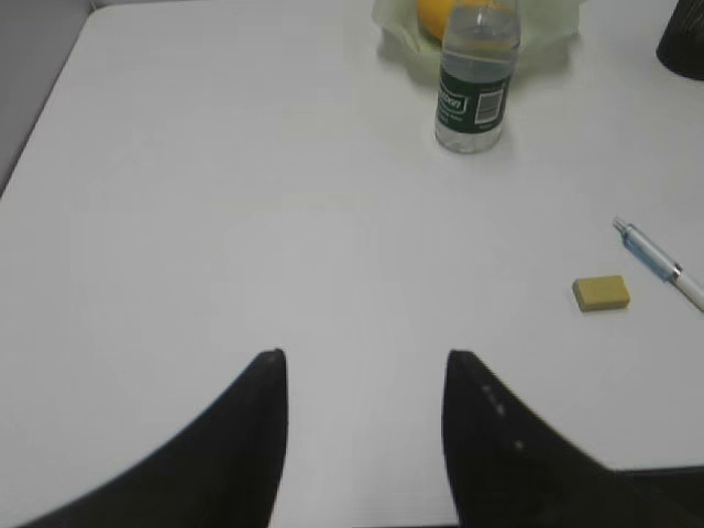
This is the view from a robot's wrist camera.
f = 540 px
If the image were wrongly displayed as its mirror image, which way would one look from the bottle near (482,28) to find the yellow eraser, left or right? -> Left
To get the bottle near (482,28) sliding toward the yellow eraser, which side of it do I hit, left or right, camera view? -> Left
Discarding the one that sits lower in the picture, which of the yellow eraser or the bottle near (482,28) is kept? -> The bottle
